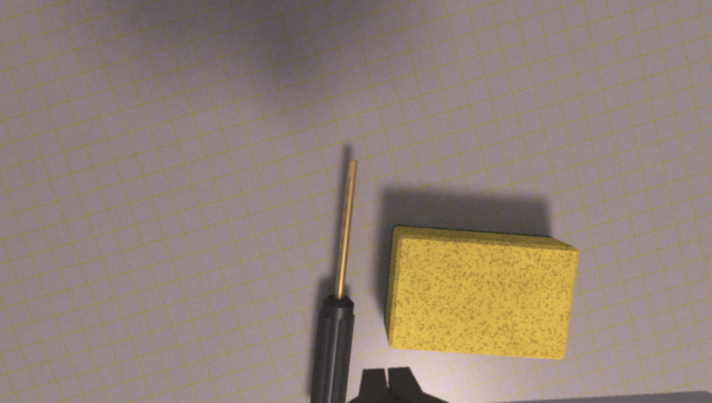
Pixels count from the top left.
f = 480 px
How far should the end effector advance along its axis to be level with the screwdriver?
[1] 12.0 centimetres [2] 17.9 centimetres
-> [1]
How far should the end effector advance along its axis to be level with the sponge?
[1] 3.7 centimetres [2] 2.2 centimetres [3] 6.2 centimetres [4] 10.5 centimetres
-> [4]
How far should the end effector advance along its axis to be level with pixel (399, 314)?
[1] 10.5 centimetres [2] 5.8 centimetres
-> [1]
